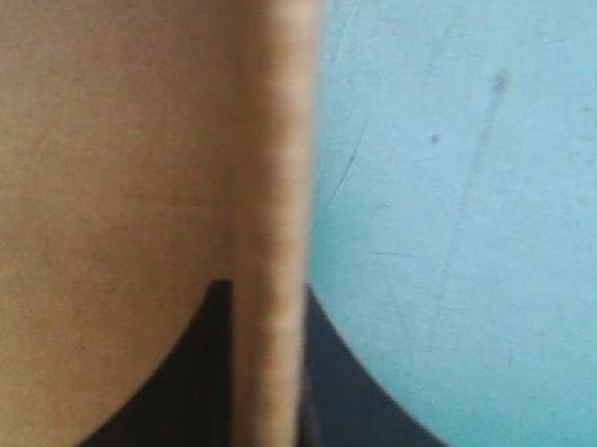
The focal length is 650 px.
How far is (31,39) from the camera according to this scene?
0.488ft

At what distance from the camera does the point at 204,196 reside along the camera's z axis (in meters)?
0.17

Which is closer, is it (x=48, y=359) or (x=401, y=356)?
(x=48, y=359)

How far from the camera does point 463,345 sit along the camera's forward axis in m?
0.31

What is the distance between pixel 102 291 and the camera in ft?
0.57

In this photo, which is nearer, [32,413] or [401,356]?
[32,413]

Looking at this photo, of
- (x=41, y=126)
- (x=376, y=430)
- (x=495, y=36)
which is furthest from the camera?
(x=495, y=36)

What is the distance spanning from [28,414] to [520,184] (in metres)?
0.22

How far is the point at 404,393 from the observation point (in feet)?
1.02

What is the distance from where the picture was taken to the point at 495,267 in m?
0.31

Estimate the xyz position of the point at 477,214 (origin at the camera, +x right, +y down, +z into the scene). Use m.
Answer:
(0.080, -0.004, 0.303)

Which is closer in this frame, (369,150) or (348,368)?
(348,368)

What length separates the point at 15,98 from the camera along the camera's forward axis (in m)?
0.15

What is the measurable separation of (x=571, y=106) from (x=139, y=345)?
220 mm

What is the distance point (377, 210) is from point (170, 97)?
0.526ft

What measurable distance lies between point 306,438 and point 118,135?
104 millimetres

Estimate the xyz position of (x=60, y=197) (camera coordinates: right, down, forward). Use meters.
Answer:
(-0.060, -0.006, 0.163)

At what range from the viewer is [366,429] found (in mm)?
78

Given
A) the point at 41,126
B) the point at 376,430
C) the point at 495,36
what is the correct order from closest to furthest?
the point at 376,430 < the point at 41,126 < the point at 495,36

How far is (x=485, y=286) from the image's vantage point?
30.7 cm

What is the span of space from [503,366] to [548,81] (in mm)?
130

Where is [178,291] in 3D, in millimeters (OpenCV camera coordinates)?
(-32, 18, 175)

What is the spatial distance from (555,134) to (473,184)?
0.138 ft
